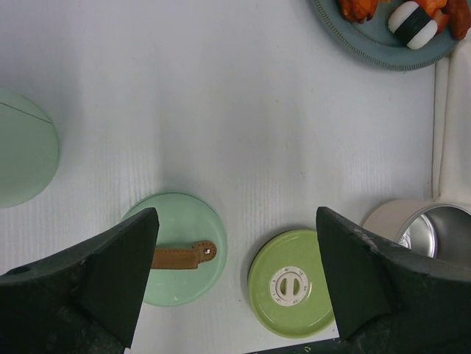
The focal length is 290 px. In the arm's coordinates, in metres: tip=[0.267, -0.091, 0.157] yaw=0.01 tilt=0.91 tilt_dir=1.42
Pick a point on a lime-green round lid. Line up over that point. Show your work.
Lime-green round lid: at (292, 284)
Going straight down, the gripper lands at: (208, 197)
Offset right in the picture ≈ 0.087 m
Offset up in the picture ≈ -0.093 m
Picture right, in the arm's axes = (cos(yaw), sin(yaw)) = (cos(0.01), sin(0.01)) = (1.000, 0.010)
Picture up, in the arm's axes = (-sin(yaw), cos(yaw)) = (-0.010, 1.000)
Move = offset right × picture right + offset up × picture up = 0.087 × (1.000, 0.010) + (-0.093) × (-0.010, 1.000) = (0.088, -0.092) m
New position = tip + move = (0.267, -0.091) + (0.088, -0.092) = (0.355, -0.183) m
Length of the move = √(0.088² + (-0.092)²) = 0.127 m
Lined up before moving (within 0.02 m)? 0.127 ≥ 0.02, so no
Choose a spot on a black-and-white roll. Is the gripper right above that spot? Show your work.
Black-and-white roll: at (412, 21)
Going straight down, the gripper lands at: (208, 197)
Offset right in the picture ≈ 0.207 m
Offset up in the picture ≈ 0.180 m
Picture right, in the arm's axes = (cos(yaw), sin(yaw)) = (cos(0.01), sin(0.01)) = (1.000, 0.010)
Picture up, in the arm's axes = (-sin(yaw), cos(yaw)) = (-0.010, 1.000)
Move = offset right × picture right + offset up × picture up = 0.207 × (1.000, 0.010) + 0.180 × (-0.010, 1.000) = (0.205, 0.182) m
New position = tip + move = (0.267, -0.091) + (0.205, 0.182) = (0.472, 0.091) m
Length of the move = √(0.205² + 0.182²) = 0.274 m
Lined up (within 0.02 m)? 0.274 ≥ 0.02, so no
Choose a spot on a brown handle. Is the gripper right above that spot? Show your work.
Brown handle: at (176, 251)
Going straight down, the gripper lands at: (208, 197)
Offset right in the picture ≈ -0.031 m
Offset up in the picture ≈ -0.045 m
Picture right, in the arm's axes = (cos(yaw), sin(yaw)) = (cos(0.01), sin(0.01)) = (1.000, 0.010)
Picture up, in the arm's axes = (-sin(yaw), cos(yaw)) = (-0.010, 1.000)
Move = offset right × picture right + offset up × picture up = -0.031 × (1.000, 0.010) + (-0.045) × (-0.010, 1.000) = (-0.031, -0.045) m
New position = tip + move = (0.267, -0.091) + (-0.031, -0.045) = (0.236, -0.136) m
Length of the move = √((-0.031)² + (-0.045)²) = 0.055 m
Lined up (within 0.02 m)? 0.055 ≥ 0.02, so no
